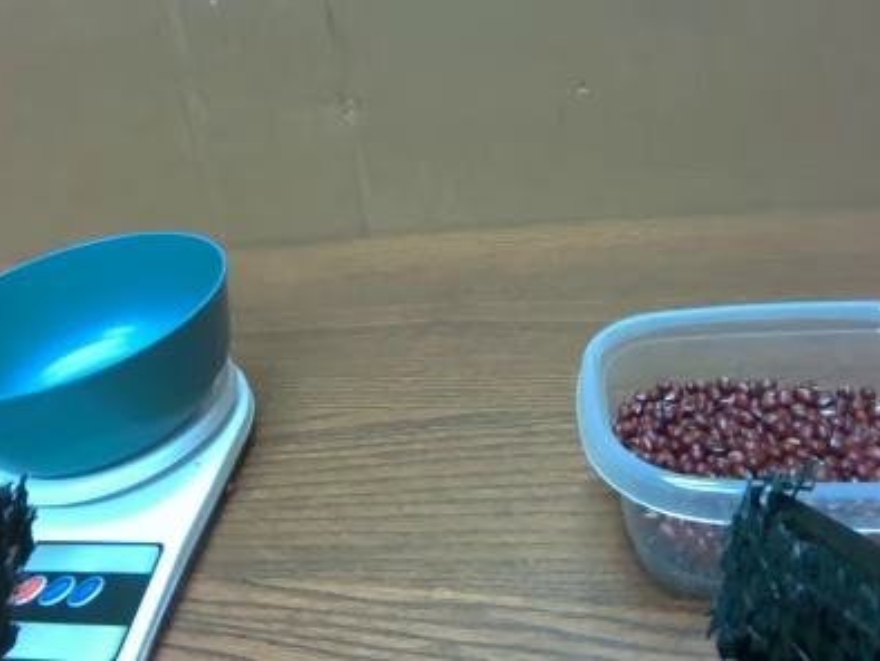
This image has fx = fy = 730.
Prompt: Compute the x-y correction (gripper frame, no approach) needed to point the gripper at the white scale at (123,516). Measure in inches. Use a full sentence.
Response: The sideways and vertical offset from the gripper's axis to the white scale at (123,516) is 4.8 in to the left and 7.2 in down.

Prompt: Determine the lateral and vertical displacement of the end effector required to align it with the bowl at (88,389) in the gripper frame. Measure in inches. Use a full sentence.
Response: In gripper coordinates, pointing the fingers straight at the bowl at (88,389) calls for a shift of 5.0 in to the left and 4.3 in down.

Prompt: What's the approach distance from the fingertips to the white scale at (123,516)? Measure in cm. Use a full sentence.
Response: Along the tool axis, the white scale at (123,516) sits beyond the tool tip by 18.6 cm.

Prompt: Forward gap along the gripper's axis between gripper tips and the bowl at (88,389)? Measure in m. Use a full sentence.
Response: The bowl at (88,389) lies ahead of the gripper tips, along the gripper axis, by 0.186 m.

